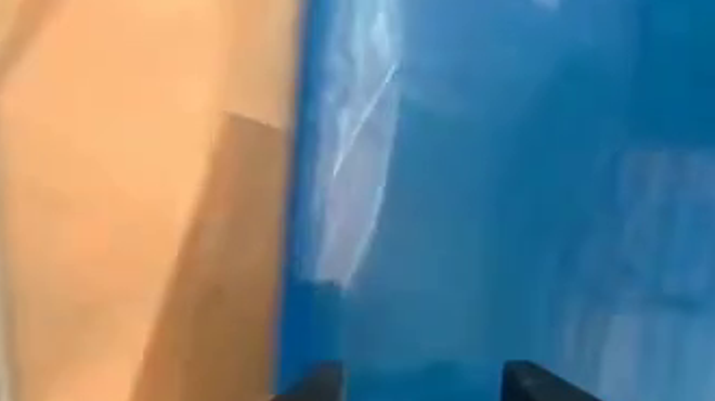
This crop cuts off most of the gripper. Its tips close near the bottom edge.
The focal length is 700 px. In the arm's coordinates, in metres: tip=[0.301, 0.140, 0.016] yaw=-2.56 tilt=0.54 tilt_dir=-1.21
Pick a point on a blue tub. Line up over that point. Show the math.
Blue tub: pixel (666, 165)
Going straight down, the gripper lands at: (404, 385)
Gap right in the picture ~ 0.056 m
Gap up in the picture ~ 0.046 m
Picture right, in the arm's axes = (cos(yaw), sin(yaw)) = (cos(-2.56), sin(-2.56)) = (-0.836, -0.549)
Picture up, in the arm's axes = (-sin(yaw), cos(yaw)) = (0.549, -0.836)
Move = gap right * picture right + gap up * picture up = 0.056 * (-0.836, -0.549) + 0.046 * (0.549, -0.836) = (-0.022, -0.069) m
Goal = tip + move = (0.301, 0.140) + (-0.022, -0.069) = (0.279, 0.071) m
Distance to move = sqrt((-0.022)**2 + (-0.069)**2) = 0.072 m
Lined up already (within 0.02 m)? 0.072 >= 0.02, so no
